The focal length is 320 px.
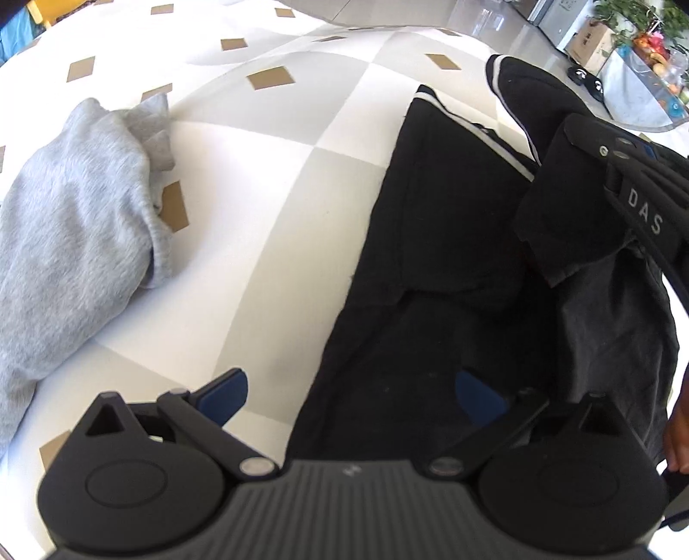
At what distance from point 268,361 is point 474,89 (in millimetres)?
421

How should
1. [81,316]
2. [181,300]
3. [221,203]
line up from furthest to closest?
[221,203] → [181,300] → [81,316]

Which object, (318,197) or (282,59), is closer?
(318,197)

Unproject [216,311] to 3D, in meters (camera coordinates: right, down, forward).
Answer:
(-0.080, 0.009, 0.178)

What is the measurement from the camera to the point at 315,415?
16.1 centimetres

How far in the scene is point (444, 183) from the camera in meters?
0.23

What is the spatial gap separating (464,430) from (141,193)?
0.23 m

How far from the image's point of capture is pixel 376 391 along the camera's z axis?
0.17m

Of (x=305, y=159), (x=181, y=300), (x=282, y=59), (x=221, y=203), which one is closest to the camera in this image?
(x=181, y=300)

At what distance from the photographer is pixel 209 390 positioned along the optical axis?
0.334 feet

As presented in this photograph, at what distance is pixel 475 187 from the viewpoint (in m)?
0.23

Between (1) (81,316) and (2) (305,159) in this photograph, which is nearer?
(1) (81,316)

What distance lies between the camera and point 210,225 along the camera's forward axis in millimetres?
195

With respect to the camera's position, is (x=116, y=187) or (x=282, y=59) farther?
(x=282, y=59)

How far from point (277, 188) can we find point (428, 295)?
0.413 feet

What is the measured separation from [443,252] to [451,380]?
8.3 centimetres

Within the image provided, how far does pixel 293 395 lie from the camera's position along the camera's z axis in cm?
17.1

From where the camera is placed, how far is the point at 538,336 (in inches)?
7.91

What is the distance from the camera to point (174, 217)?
192mm

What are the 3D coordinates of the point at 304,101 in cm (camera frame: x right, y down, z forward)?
(-4.4, -18.1, 25.7)

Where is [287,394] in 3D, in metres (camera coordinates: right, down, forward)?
(-0.035, 0.054, 0.171)

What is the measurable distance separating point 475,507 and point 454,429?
134mm

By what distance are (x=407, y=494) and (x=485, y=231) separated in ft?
0.68
